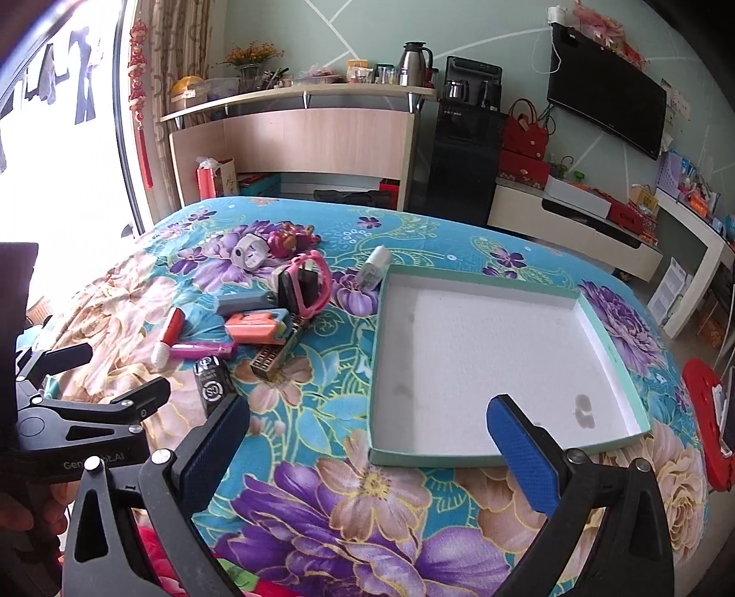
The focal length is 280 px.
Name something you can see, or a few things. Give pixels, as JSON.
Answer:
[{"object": "empty tray", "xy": [379, 368]}]

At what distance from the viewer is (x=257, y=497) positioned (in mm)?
163

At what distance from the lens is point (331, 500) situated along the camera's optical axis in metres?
0.169

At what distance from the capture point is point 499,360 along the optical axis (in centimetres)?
27.0

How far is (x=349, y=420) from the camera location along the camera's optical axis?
220 mm

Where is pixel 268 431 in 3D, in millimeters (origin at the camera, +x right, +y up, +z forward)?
(-79, -94, 205)

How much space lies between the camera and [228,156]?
1.480 meters

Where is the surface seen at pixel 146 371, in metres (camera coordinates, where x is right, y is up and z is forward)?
(-0.236, -0.060, 0.232)

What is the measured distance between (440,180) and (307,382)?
1281 millimetres

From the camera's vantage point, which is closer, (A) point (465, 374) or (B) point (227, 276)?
(A) point (465, 374)

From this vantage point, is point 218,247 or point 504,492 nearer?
point 504,492

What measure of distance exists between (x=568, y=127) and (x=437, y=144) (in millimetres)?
930

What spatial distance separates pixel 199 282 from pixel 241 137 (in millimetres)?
1596

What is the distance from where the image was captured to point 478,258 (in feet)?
1.383

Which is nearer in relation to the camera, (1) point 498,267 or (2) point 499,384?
(2) point 499,384

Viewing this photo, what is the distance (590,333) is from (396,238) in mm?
334

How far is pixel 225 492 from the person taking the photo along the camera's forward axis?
0.531 ft

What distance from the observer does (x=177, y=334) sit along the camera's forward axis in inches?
10.46
